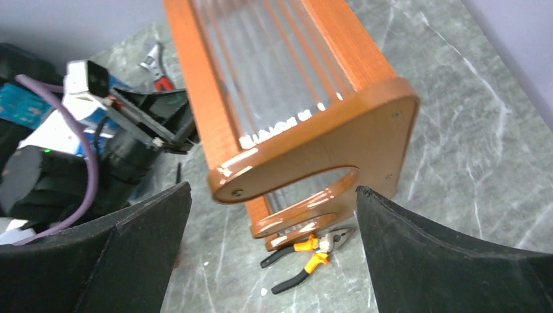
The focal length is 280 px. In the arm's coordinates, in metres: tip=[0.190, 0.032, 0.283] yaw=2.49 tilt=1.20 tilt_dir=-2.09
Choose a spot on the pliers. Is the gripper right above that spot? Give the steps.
Pliers: at (325, 244)
Spot straight below the gripper: (271, 190)
Gap right in the picture: about -0.029 m, ignoring height (the point only appears right of the landing spot because of the viewpoint)
Gap up in the picture: about -0.026 m
Picture right, in the arm's axes = (cos(yaw), sin(yaw)) = (cos(2.49), sin(2.49)) = (-0.795, 0.606)
Picture up, in the arm's axes = (-sin(yaw), cos(yaw)) = (-0.606, -0.795)
Move = gap right * picture right + gap up * picture up = -0.029 * (-0.795, 0.606) + (-0.026) * (-0.606, -0.795) = (0.039, 0.003) m
Target = tip + move = (0.190, 0.032) + (0.039, 0.003) = (0.229, 0.035) m
Length of the move = sqrt(0.039^2 + 0.003^2) = 0.039 m
Lined up (within 0.02 m)? 0.039 >= 0.02, so no
